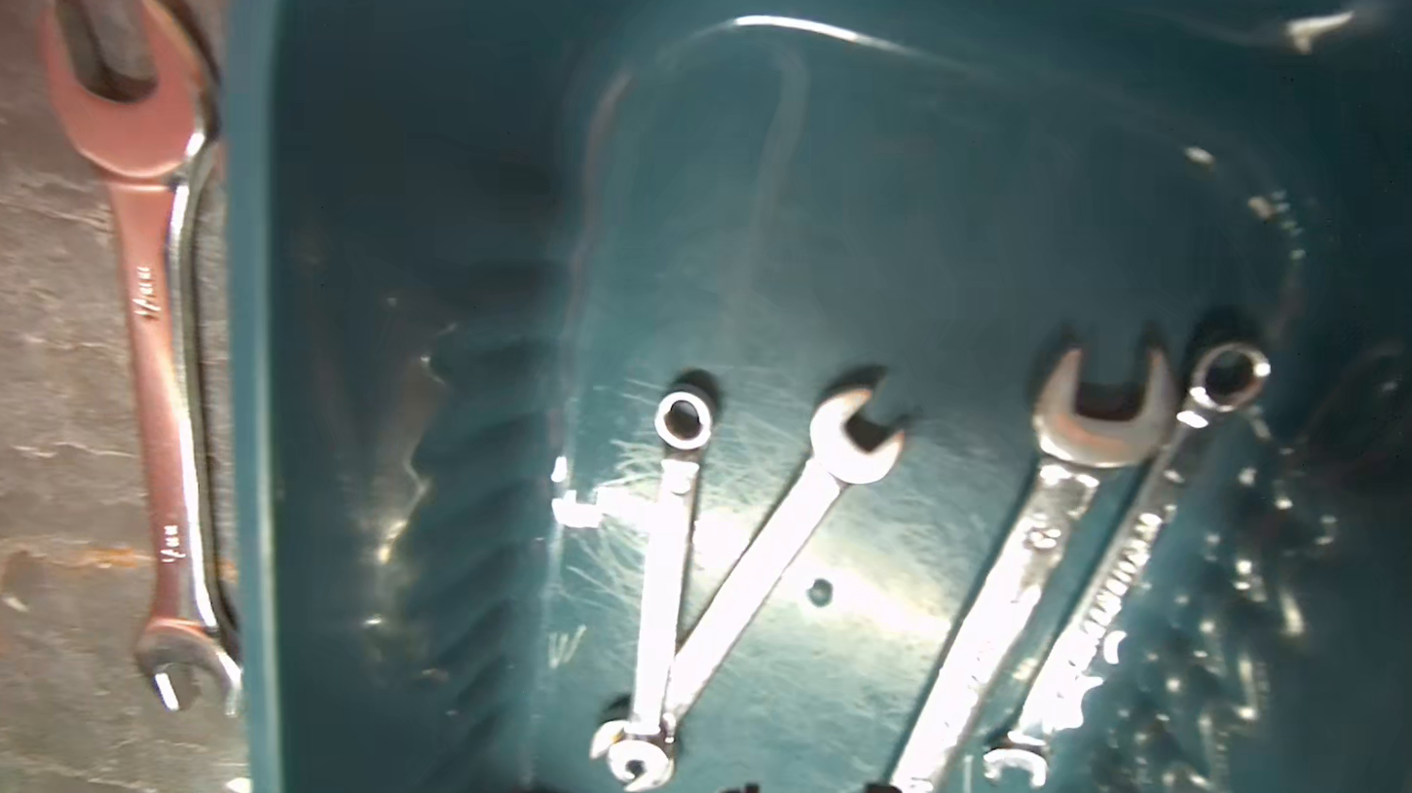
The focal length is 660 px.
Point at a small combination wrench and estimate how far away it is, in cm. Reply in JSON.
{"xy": [145, 140], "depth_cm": 14.4}
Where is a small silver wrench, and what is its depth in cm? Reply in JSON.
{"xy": [1230, 376], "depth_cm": 12.5}
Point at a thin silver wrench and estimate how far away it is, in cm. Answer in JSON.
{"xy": [632, 740], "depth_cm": 16.9}
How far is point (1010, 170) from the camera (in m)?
0.122
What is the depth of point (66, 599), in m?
0.193
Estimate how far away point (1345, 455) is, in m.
0.104
